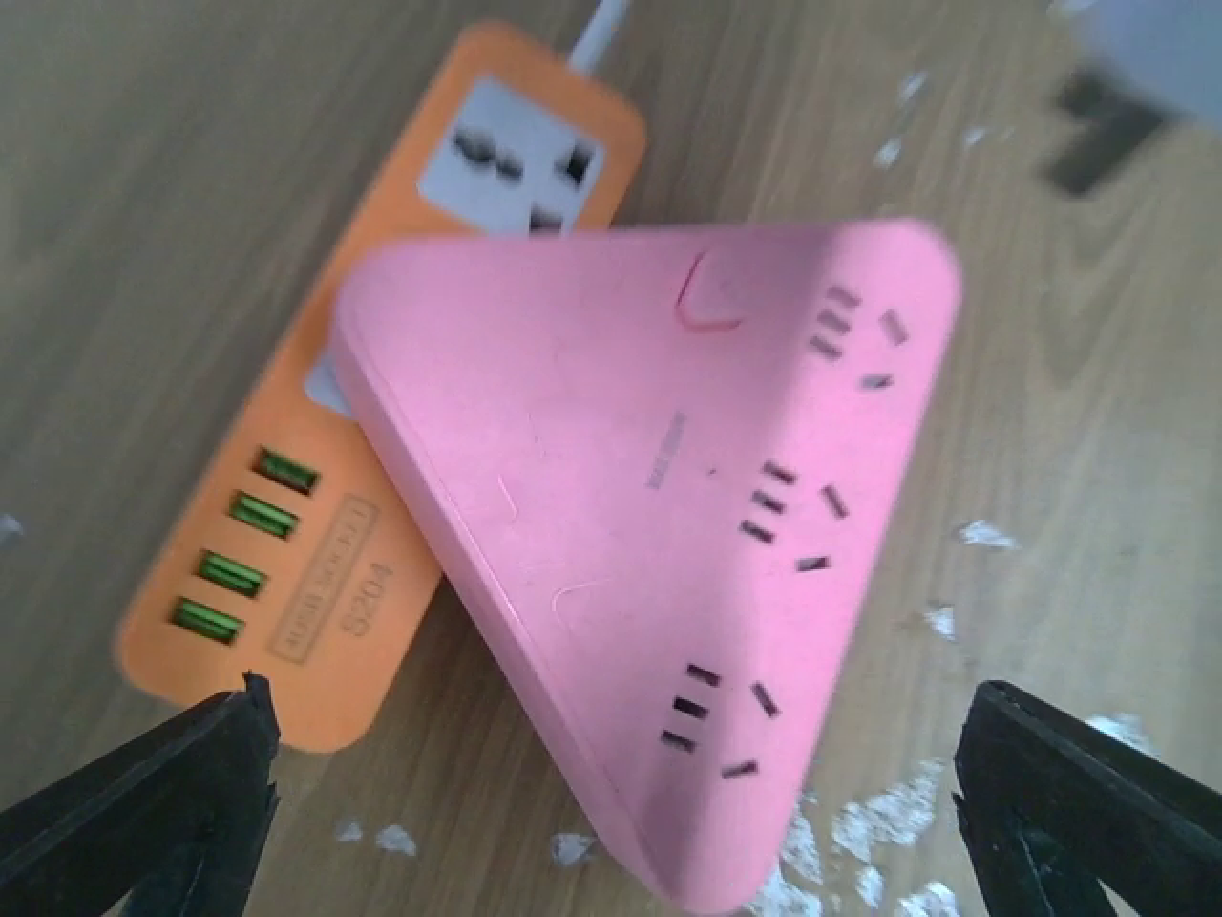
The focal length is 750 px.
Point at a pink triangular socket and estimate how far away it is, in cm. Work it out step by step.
Pixel: (642, 438)
Endpoints: (359, 421), (866, 587)
Apparent span = sqrt((866 - 359)^2 + (587 - 421)^2) = 533 px
Real span ≈ 10.2 cm
Depth = focal length * real span / apparent span = 750 * 10.2 / 533 = 14.4 cm
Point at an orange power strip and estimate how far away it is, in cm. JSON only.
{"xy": [294, 574], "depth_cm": 14.4}
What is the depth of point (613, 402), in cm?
13.6
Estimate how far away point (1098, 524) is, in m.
0.18
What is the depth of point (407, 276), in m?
0.12
